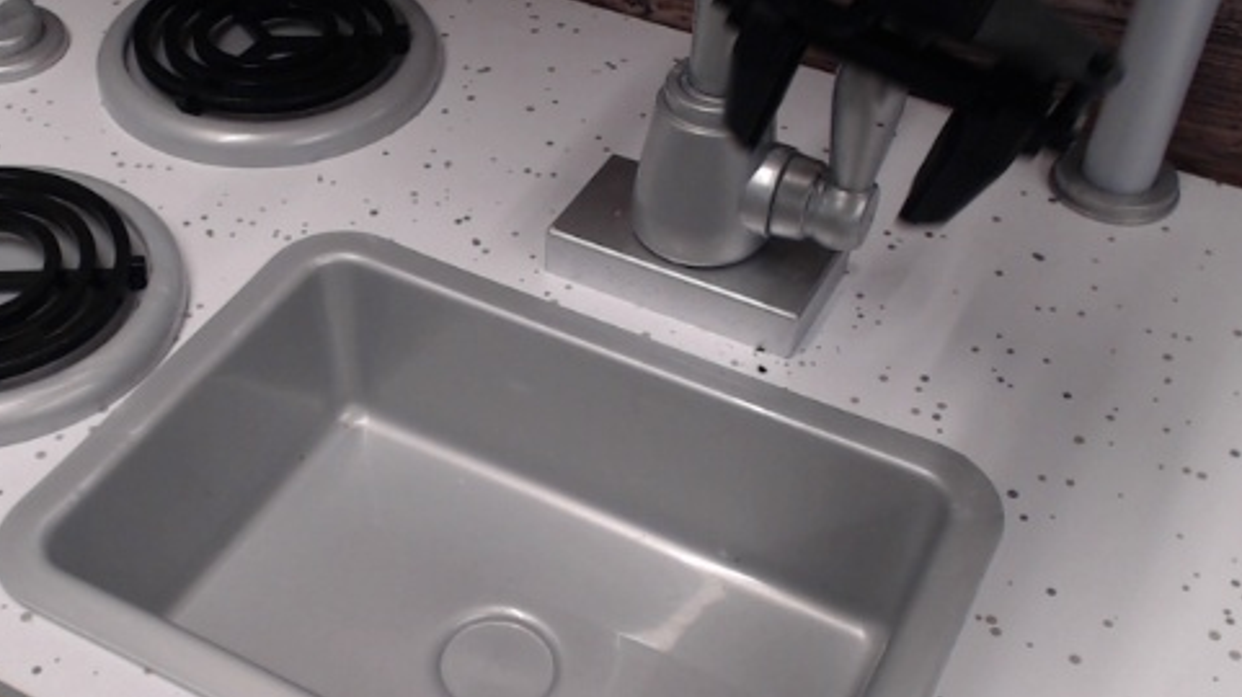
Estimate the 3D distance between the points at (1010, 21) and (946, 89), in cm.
2.4
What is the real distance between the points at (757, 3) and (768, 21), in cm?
0.5
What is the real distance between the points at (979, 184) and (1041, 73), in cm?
3.3
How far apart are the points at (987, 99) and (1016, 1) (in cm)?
2.5
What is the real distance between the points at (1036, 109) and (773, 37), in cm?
6.9
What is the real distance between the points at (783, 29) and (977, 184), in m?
0.068
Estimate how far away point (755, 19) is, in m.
0.408
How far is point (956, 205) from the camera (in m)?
0.430
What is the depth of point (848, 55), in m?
0.417
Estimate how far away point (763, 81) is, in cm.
42.3
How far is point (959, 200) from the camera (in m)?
0.428
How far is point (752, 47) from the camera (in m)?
0.415
